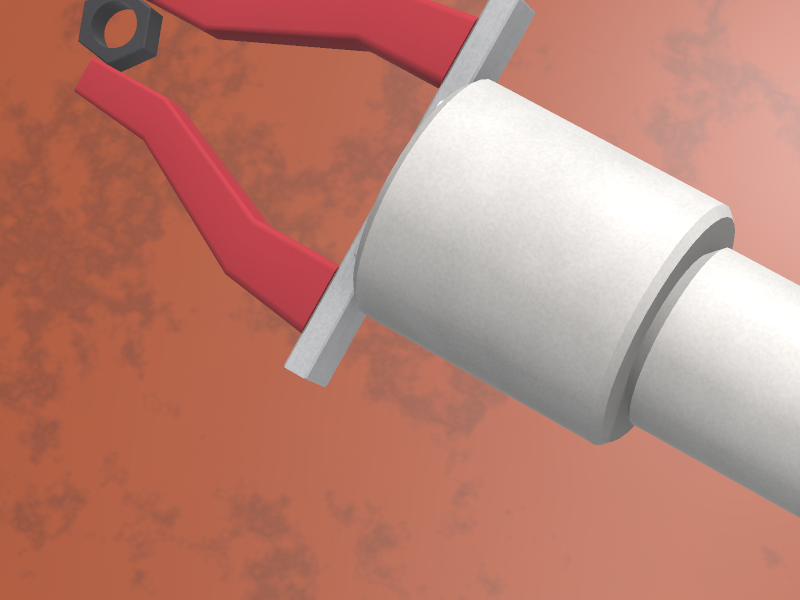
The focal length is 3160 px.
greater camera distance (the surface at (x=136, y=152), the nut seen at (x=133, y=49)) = surface at (x=136, y=152)
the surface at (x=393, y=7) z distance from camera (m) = 0.69
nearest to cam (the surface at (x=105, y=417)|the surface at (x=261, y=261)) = surface at (x=261, y=261)
